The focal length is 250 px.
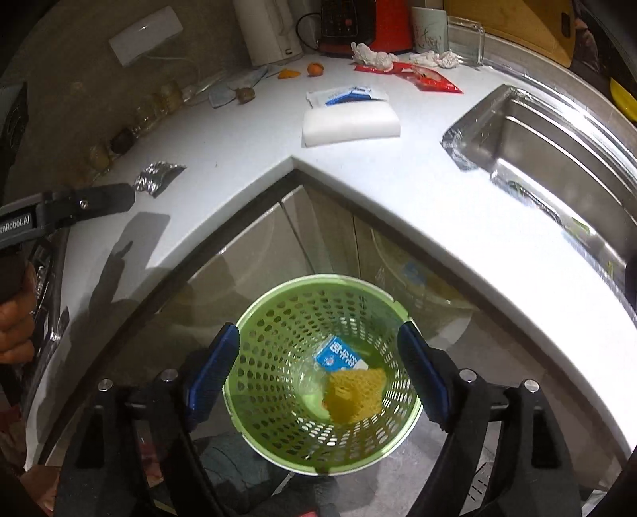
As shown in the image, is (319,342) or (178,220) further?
(319,342)

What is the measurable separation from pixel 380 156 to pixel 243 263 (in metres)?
0.209

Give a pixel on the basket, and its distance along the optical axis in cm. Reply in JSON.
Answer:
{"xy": [319, 278], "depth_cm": 33.8}

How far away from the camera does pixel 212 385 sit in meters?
0.076

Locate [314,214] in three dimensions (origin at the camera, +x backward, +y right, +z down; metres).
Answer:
(-0.341, -0.004, -0.067)

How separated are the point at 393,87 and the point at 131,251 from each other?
1.414 feet

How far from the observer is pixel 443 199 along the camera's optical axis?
17.5 centimetres

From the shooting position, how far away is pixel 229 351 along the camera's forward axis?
94 millimetres

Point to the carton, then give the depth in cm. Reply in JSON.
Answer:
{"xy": [339, 352], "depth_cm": 47.6}

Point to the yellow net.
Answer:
(358, 394)

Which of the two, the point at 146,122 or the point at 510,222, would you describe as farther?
the point at 146,122

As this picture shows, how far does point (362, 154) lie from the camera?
21.9 centimetres

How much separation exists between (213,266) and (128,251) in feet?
0.369

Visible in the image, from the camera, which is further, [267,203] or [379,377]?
[379,377]

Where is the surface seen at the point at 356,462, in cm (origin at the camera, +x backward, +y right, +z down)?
(-21.2, 4.4, 23.3)

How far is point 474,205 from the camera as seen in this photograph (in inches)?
6.57

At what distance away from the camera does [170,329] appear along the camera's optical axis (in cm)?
27.4

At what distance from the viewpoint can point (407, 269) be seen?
0.804 ft

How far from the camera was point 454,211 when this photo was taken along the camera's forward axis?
168mm

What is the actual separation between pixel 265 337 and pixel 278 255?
5.49 inches
